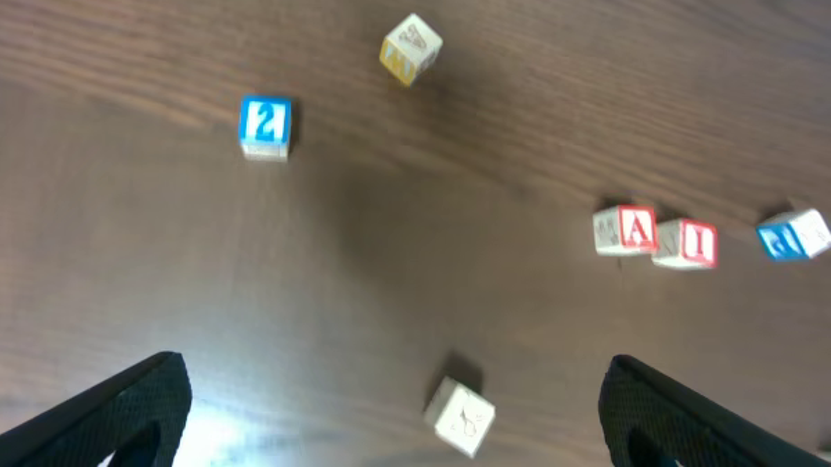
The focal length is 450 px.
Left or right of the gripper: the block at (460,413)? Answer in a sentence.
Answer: To reach the block at (460,413), the hand has to go right.
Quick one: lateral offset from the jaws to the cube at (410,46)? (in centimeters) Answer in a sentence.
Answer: The arm's lateral step to align the jaws with the cube at (410,46) is 1.3 cm right.
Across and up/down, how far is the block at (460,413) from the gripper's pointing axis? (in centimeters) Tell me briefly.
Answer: It's 4.2 cm right and 15.5 cm down.
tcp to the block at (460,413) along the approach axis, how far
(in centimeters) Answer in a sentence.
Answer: In the gripper's forward direction, the gap from the tips to the block at (460,413) measures 12.2 cm.
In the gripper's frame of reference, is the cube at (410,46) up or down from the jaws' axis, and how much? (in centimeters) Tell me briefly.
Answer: Move the gripper 4.2 cm up.
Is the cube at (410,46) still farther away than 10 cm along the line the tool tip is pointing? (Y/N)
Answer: Y
